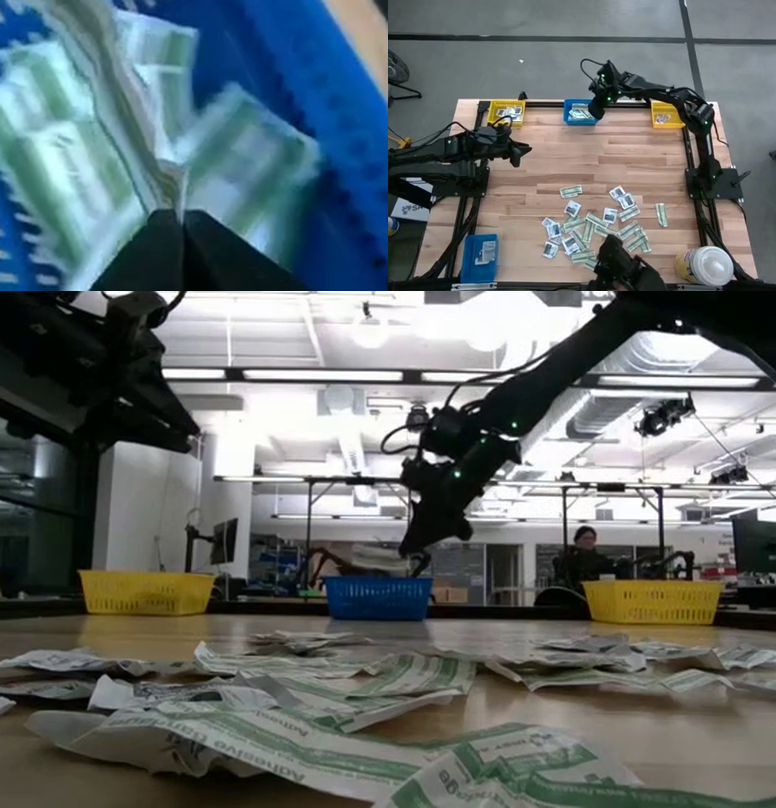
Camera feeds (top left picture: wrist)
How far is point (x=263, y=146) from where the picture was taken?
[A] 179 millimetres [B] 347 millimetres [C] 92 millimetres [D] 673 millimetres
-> A
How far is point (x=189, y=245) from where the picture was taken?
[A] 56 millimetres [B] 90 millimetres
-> B
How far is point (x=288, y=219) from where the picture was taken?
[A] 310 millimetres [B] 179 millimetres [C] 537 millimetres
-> B
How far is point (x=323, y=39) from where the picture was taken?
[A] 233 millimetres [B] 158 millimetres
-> B
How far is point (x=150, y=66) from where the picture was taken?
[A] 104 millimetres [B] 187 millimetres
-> B
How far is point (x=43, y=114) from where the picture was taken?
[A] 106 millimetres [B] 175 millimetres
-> B
